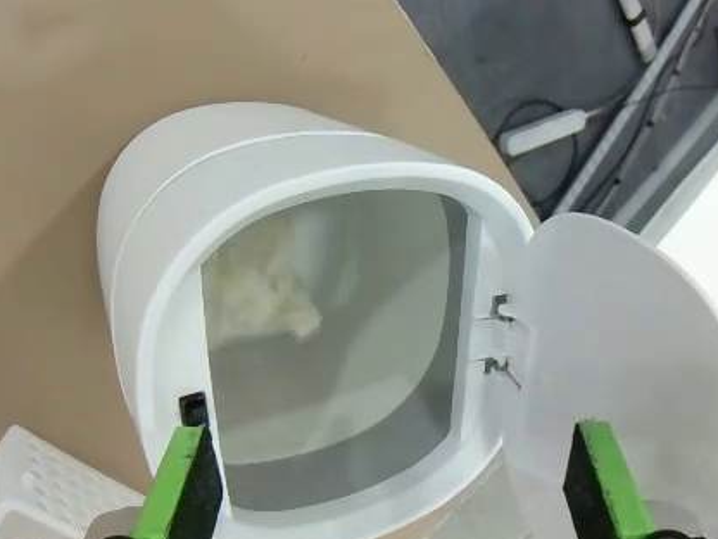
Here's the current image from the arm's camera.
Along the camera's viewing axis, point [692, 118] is 176 cm out.
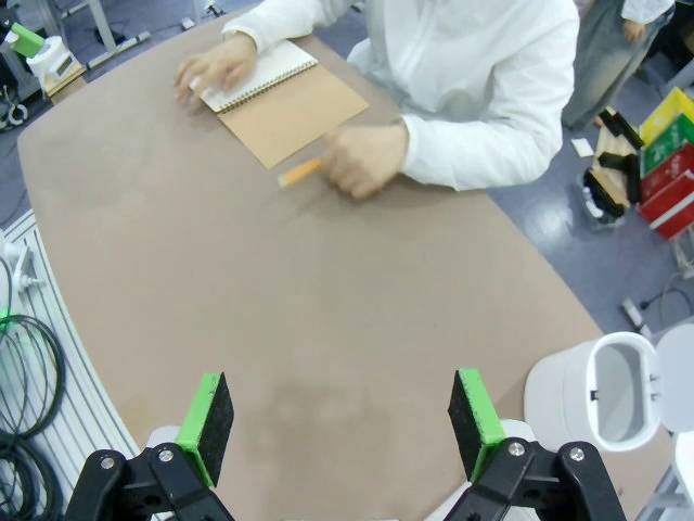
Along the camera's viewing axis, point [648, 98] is 225 cm out.
